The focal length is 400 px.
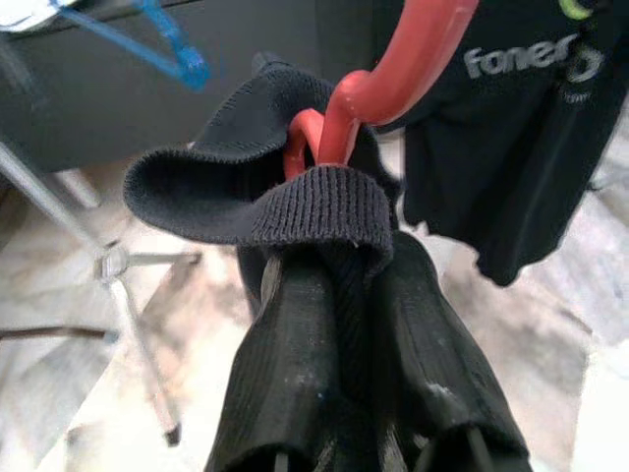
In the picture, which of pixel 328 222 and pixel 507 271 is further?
pixel 507 271

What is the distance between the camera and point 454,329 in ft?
0.199

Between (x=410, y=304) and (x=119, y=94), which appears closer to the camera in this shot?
(x=410, y=304)

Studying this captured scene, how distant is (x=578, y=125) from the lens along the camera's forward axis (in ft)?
1.576

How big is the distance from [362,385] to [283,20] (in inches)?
34.96

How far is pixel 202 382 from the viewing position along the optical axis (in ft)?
2.698

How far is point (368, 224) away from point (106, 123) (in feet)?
3.395

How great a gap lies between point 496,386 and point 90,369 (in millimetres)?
1011

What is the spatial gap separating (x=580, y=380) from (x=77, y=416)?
999 millimetres

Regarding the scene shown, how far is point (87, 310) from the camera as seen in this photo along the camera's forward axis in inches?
38.73

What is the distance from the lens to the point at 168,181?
3.55 inches

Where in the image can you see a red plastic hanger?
[392, 79]

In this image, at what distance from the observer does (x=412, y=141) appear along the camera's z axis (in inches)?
27.55

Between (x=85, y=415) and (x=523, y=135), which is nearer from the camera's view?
(x=523, y=135)

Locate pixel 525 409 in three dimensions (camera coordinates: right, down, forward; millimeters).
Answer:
(382, 322, 719)

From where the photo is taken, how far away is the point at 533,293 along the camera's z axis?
2.820ft

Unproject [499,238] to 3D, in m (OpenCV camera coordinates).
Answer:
(0.316, 0.008, 0.682)

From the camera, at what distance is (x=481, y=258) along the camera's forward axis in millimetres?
745
